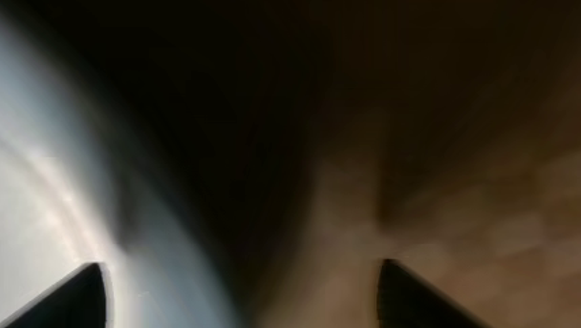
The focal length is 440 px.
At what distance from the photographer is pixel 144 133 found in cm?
9.2

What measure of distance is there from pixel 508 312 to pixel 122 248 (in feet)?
0.35

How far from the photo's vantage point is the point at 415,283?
0.08 meters

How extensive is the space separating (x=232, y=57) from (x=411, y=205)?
0.189 feet

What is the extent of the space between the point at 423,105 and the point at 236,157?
44 mm

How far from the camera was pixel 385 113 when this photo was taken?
0.336 feet

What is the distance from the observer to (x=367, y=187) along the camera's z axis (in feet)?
0.36

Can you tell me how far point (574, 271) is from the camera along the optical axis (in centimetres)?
13.1

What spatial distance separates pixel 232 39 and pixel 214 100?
0.01 meters

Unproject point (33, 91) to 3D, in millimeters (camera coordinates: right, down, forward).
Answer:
(-53, -15, 84)

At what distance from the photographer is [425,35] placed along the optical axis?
9.6cm

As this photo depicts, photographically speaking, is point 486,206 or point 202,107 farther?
point 486,206

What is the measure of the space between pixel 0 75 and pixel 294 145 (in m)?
0.07

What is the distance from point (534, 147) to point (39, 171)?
11.5 cm

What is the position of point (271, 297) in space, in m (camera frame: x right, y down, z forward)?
(-0.005, 0.036, 0.121)

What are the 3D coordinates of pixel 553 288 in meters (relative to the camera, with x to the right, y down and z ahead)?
(0.071, 0.034, 0.133)

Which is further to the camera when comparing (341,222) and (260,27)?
(341,222)

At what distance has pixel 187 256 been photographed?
0.348 ft

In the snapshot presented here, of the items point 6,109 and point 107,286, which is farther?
point 107,286

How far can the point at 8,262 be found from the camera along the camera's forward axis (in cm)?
10.0

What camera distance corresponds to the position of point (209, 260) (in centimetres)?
10.8
